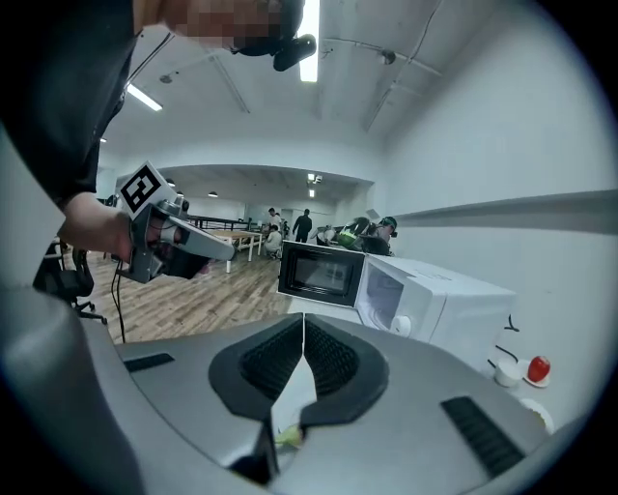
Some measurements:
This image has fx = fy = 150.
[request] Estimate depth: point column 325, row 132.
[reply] Close to 246.0 centimetres.
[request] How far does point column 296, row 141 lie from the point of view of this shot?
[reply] Close to 250.8 centimetres.
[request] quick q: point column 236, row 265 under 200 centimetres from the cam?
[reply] Nope.
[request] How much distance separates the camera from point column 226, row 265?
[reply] I'd say 321.3 centimetres.
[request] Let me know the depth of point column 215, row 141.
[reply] Its depth is about 255.6 centimetres.
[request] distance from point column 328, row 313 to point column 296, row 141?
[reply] About 300.1 centimetres apart.
